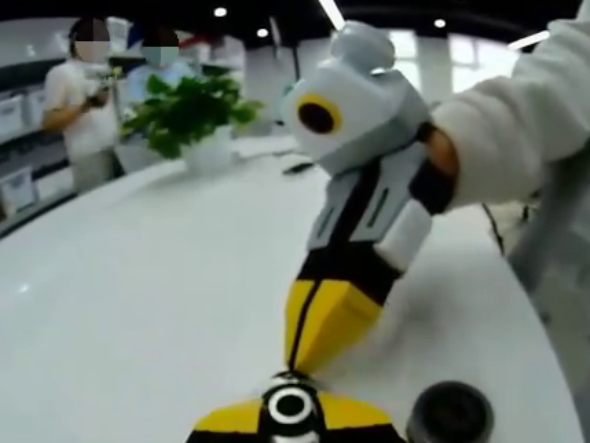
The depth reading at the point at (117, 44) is 1971 millimeters.
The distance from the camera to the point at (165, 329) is 190 millimeters.
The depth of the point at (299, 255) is 284 millimeters.
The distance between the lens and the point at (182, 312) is 210 millimeters.
